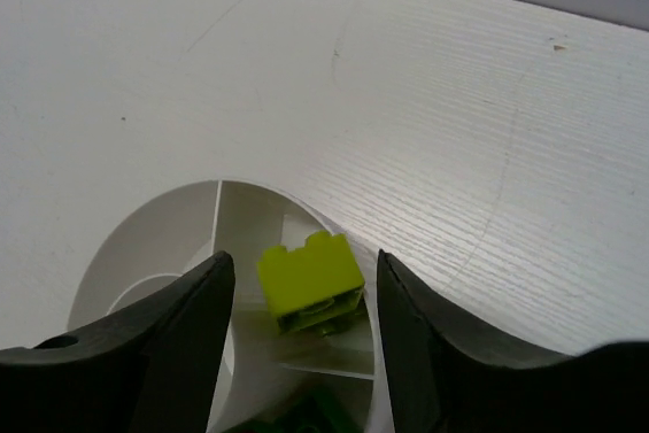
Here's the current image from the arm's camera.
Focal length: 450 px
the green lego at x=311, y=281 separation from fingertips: 0.022 m
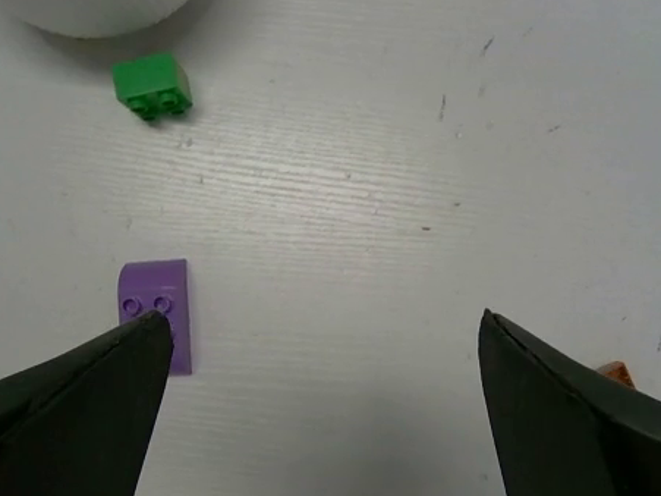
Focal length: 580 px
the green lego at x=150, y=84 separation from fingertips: 0.201 m
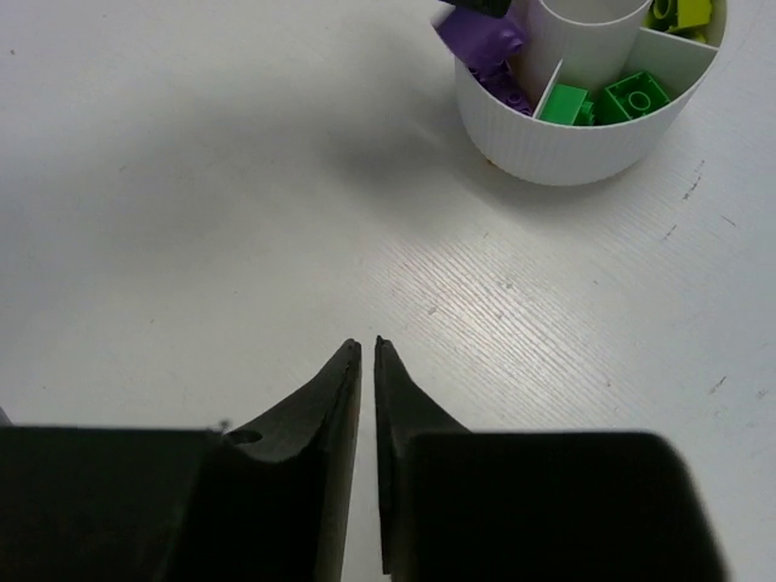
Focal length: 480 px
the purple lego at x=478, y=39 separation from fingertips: 0.201 m
